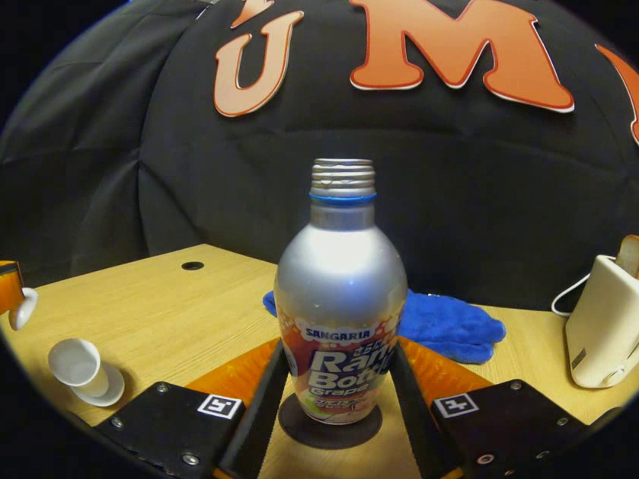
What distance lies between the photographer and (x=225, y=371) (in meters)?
0.10

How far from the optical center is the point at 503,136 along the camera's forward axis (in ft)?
0.79

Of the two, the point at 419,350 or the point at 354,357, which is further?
the point at 419,350

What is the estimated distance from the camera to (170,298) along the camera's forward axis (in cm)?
38.3

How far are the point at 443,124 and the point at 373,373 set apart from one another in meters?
0.35

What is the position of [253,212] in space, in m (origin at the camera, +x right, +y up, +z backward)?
(-0.147, 0.066, -0.526)

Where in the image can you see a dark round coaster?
[305, 430]

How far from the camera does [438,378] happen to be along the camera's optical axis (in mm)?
85

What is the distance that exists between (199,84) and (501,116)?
731 millimetres

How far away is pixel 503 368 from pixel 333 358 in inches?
11.97

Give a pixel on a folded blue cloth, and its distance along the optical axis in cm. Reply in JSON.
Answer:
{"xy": [453, 324], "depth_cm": 30.7}

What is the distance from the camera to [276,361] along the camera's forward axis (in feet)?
0.38

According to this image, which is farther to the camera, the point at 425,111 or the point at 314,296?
the point at 425,111

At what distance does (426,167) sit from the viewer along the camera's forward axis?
1.052 ft

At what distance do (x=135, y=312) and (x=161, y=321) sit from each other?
72 mm

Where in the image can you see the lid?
(23, 308)

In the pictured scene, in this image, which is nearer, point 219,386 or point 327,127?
point 219,386

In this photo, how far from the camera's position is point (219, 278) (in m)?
0.48

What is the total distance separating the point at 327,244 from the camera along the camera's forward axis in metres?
0.09

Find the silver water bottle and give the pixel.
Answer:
(340,292)

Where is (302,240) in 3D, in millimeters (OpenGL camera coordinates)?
(-6, 0, -93)

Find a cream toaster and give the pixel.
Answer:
[612, 326]

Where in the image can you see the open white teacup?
(75, 362)
